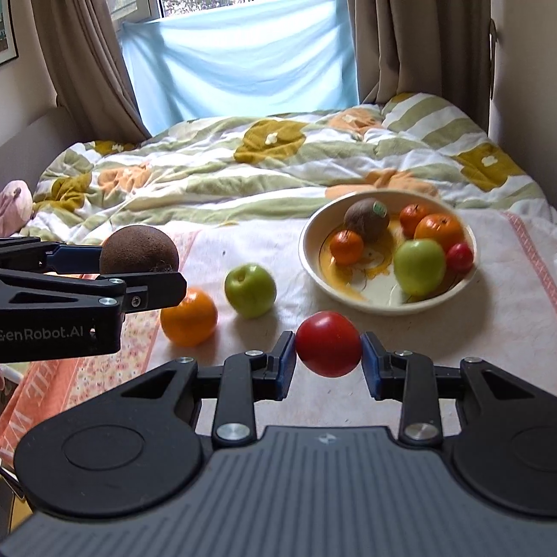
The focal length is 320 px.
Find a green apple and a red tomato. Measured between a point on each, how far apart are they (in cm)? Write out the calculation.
Green apple: pixel (248, 285), depth ≈ 30.0 cm
Red tomato: pixel (327, 341), depth ≈ 13.1 cm
Difference in the image plane ≈ 7.5 cm
Depth difference = 30.0 - 13.1 = 16.9 cm
Straight-line distance = √(difference in the image plane² + depth difference²) = √(7.5² + 16.9²) = 18.5 cm
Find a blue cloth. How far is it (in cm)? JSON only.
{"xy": [260, 57], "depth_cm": 126.9}
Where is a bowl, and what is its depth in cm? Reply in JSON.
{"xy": [372, 291], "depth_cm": 32.9}
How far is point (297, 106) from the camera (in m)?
1.431
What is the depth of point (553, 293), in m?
0.300
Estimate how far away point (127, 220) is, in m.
0.853
